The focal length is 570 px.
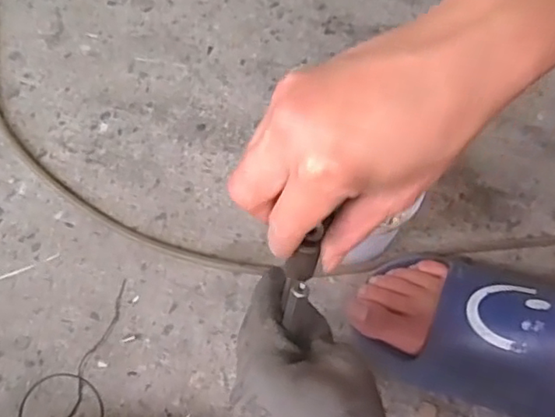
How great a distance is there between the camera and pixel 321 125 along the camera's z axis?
24.8 cm

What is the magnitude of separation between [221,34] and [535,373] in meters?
0.480

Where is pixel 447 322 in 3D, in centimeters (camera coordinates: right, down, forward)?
(13.8, 9.5, 49.6)

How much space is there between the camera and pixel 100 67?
2.155 feet

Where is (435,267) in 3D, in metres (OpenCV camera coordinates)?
(0.138, 0.054, 0.535)

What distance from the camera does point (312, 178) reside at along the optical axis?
250mm

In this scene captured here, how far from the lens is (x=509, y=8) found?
25.5 cm

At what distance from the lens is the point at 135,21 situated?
2.282ft

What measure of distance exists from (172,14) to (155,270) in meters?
0.337

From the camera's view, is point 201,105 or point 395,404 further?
point 201,105

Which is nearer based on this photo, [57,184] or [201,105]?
[57,184]

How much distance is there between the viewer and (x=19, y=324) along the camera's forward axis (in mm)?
503

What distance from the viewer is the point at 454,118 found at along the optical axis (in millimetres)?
255

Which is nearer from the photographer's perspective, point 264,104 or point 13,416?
point 13,416

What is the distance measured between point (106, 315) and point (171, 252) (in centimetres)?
8.7

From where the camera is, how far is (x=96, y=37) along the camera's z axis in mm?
678

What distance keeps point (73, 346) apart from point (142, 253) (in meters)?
0.110

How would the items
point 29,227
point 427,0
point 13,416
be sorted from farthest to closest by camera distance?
point 427,0 → point 29,227 → point 13,416

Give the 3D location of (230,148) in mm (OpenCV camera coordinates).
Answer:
(-53, -64, 620)

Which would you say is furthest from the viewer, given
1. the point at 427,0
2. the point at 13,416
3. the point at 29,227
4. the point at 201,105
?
the point at 427,0

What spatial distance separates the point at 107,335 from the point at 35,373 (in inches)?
2.88

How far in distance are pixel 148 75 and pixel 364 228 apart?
0.441m

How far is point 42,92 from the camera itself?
0.635m
